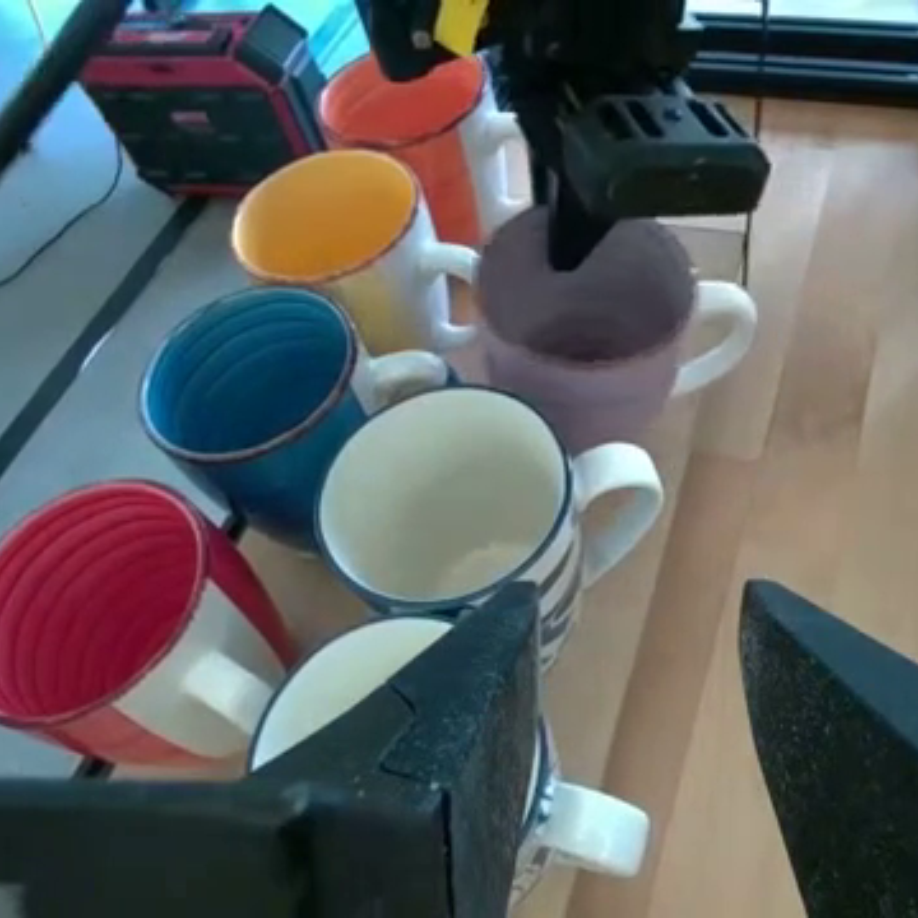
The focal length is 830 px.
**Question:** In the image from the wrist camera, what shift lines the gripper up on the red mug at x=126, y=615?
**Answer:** You'd go 17.9cm to the left and 10.7cm down.

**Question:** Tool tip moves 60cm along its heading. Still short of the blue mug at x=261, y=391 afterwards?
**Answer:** No.

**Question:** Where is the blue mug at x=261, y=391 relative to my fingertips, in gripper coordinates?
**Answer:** Move the gripper 14.1cm to the left, 3.6cm down and 24.9cm forward.

